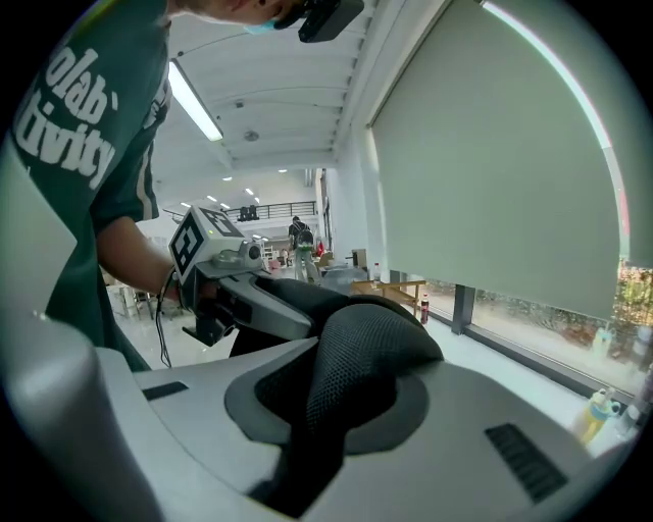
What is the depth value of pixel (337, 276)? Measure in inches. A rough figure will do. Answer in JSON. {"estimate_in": 69}
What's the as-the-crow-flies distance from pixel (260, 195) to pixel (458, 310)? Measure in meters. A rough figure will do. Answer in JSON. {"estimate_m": 5.07}
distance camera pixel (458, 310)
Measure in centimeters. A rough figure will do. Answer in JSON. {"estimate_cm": 87}
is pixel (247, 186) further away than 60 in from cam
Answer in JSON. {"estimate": true}
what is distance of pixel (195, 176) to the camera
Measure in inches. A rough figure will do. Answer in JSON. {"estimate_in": 101}
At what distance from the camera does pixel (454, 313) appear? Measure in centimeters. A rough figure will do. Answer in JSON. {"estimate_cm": 90}
